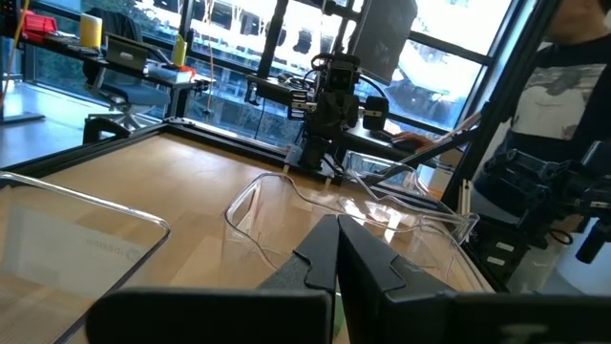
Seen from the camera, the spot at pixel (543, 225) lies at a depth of 797 mm.
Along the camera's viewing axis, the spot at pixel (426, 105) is 3590 mm out.
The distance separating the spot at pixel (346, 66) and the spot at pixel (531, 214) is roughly 626 mm.
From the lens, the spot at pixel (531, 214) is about 802 mm away.
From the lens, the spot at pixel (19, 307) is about 250 mm away.
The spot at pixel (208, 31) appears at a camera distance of 3316 mm.
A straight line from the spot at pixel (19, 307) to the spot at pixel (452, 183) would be 803 mm long.
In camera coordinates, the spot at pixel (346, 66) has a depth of 642 mm.
